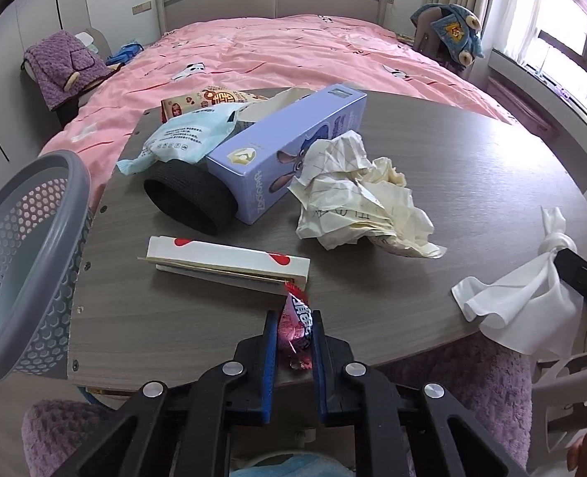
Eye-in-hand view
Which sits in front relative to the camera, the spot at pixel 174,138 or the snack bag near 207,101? spot at pixel 174,138
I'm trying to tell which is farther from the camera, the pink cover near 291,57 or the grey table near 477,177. pink cover
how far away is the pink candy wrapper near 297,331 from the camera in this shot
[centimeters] 10.4
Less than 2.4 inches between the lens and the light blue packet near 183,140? No.
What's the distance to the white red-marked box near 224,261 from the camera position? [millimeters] 125
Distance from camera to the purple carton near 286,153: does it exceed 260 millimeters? No.
